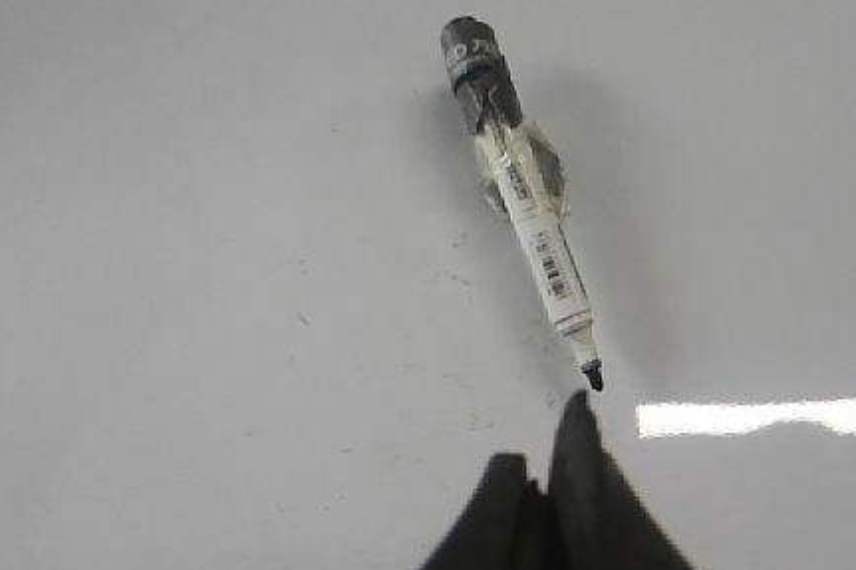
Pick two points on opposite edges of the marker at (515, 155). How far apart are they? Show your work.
Actual size ≈ 12.7 cm
Edges: (473, 19), (582, 372)
Apparent size = sqrt((582 - 473)^2 + (372 - 19)^2) = 369 px
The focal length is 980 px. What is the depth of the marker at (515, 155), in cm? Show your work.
Depth = focal length * actual size / apparent size = 980 * 12.7 / 369 = 33.7 cm
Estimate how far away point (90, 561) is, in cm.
33.4
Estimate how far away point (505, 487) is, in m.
0.102
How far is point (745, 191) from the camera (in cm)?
35.3
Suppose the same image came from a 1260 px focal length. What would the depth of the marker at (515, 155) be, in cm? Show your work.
Depth = focal length * actual size / apparent size = 1260 * 12.7 / 369 = 43.4 cm
